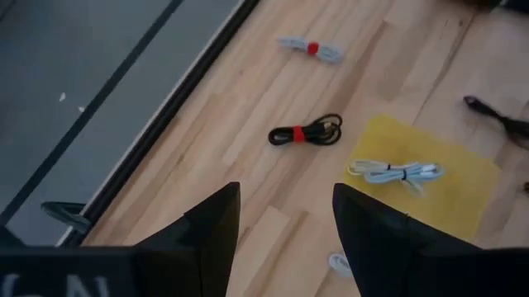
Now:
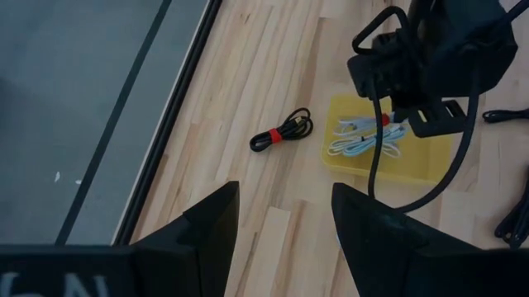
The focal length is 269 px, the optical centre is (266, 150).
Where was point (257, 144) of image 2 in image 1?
[276, 137]
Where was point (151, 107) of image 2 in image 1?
[173, 57]
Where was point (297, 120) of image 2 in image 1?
[326, 126]
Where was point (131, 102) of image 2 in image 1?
[154, 45]
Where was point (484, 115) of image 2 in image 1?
[525, 185]
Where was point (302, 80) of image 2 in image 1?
[344, 84]
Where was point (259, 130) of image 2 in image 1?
[282, 123]
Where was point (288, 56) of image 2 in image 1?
[336, 53]
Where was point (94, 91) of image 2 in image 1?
[121, 22]
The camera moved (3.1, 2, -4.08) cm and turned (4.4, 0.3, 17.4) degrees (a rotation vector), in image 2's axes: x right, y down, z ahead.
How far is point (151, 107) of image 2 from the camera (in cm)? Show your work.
Same point in image 1: (173, 57)
Lens distortion: small
Without the rotation = (173, 57) rotated by (-4.4, -0.3, -17.4) degrees = (153, 111)
Parallax in y = 111 - 107 = 4 px, too small to triangulate
Depth by eye: about 170.6 cm
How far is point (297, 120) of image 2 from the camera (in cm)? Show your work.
Same point in image 1: (326, 126)
Lens distortion: small
Without the rotation = (326, 126) rotated by (-4.4, -0.3, -17.4) degrees = (317, 130)
Parallax in x = 317 - 297 = 20 px
Pixels from centre = 317 - 266 = 51 px
Depth = (focal length * move right - pixels from centre * move ahead) / parallax = (269 * 3.1 - 51 * (-4.08)) / 20 = (833.9 - (-208.08)) / 20 = 1041.98 / 20 = 52.1 cm
